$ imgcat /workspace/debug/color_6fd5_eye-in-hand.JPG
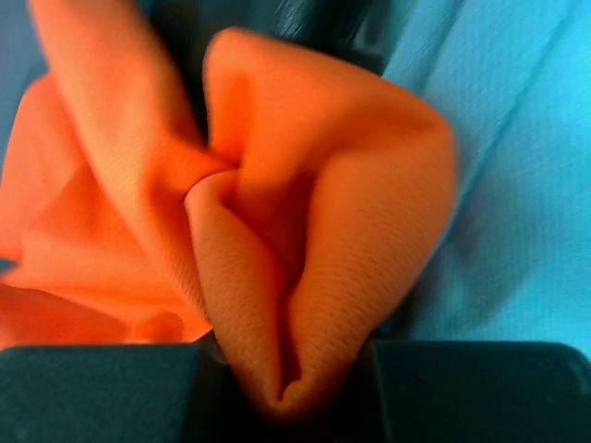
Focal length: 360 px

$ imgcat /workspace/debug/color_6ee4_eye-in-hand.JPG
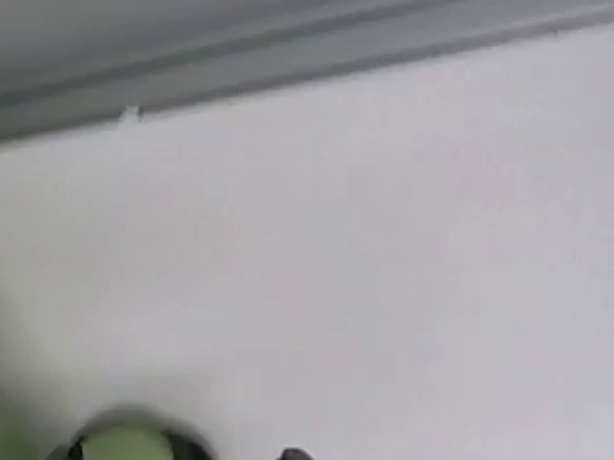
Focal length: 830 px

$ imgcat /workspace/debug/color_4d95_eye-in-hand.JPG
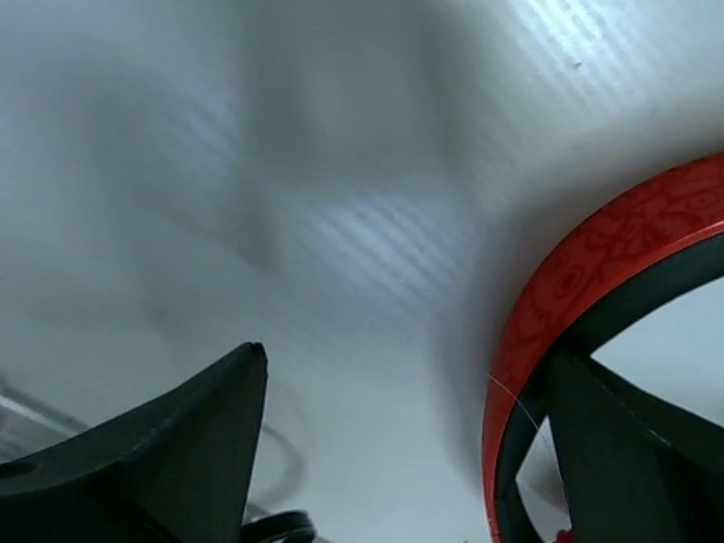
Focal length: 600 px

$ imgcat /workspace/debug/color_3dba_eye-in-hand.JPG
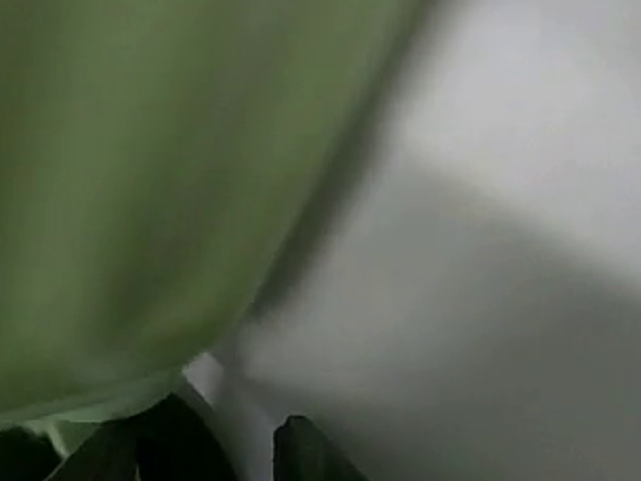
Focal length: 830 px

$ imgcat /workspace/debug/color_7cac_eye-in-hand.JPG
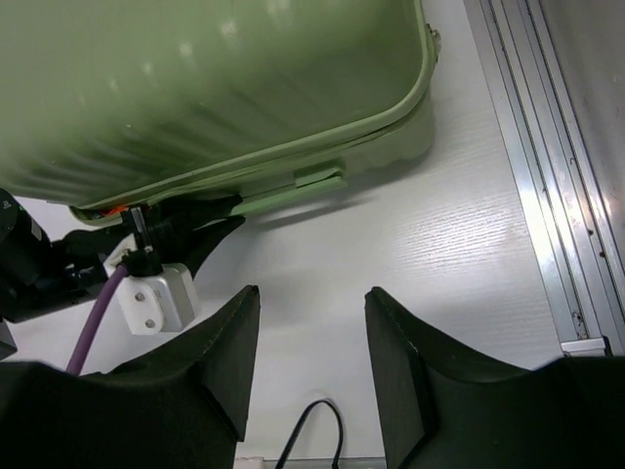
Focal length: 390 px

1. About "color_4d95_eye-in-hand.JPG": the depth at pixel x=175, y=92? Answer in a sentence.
It's roughly 0.140 m from the lens.
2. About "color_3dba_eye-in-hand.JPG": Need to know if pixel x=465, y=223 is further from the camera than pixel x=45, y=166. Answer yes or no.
yes
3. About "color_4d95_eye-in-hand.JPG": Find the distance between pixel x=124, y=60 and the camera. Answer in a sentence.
That's 0.137 m.
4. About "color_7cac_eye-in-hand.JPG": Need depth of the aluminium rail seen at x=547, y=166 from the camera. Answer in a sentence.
It's roughly 0.352 m from the lens.
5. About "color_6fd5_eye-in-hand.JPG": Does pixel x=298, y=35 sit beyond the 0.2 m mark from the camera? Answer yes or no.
no
